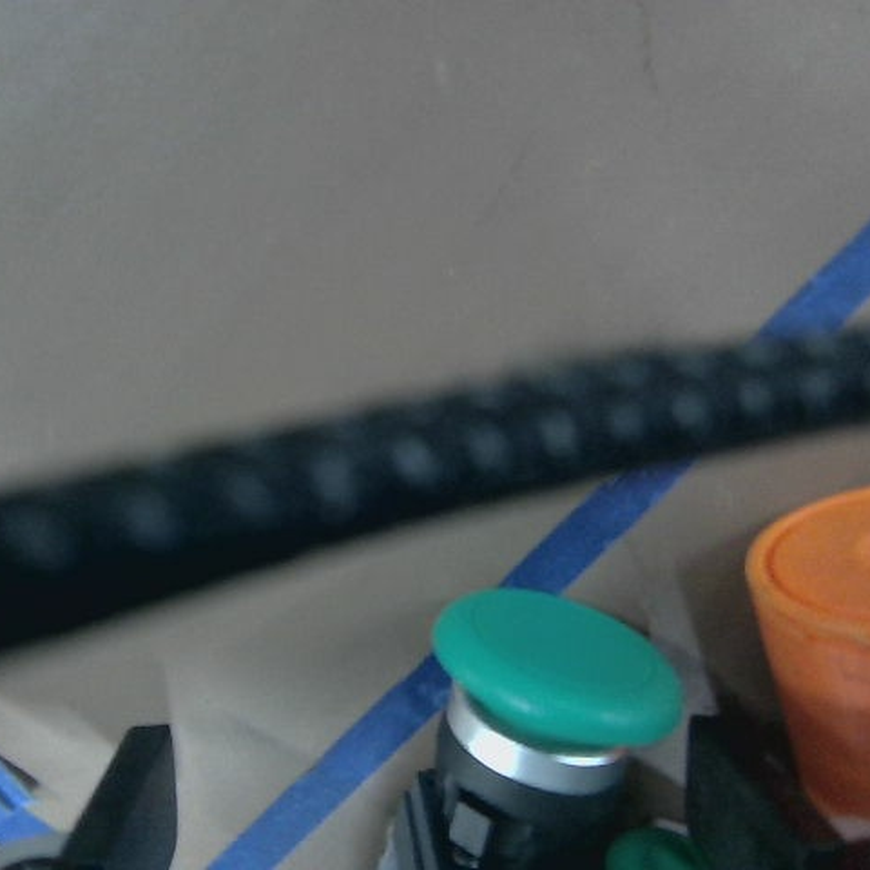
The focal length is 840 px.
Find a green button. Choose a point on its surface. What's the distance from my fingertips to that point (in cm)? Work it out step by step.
Where the fingertips would meet: pixel (423, 739), depth: about 16.0 cm
Green button: pixel (560, 675), depth: about 12.3 cm
Forward = object depth - fingertip depth = 12.3 - 16.0 = -3.7 cm
Right of the fingertips: about 1.7 cm
Down from the fingertips: about -2.3 cm
Straight-line distance = sqrt(forward^2 + right^2 + down^2) = sqrt((-3.7)^2 + 1.7^2 + (-2.3)^2) = 4.7 cm
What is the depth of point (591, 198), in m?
0.13
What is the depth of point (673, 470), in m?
0.15
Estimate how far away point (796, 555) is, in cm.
13.8
